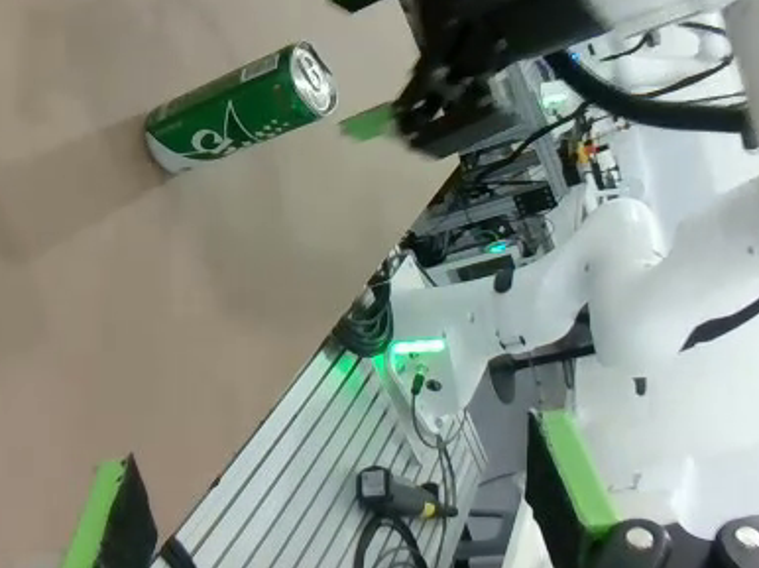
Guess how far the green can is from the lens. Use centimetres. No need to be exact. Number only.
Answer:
43
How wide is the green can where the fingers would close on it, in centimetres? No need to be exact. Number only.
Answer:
5
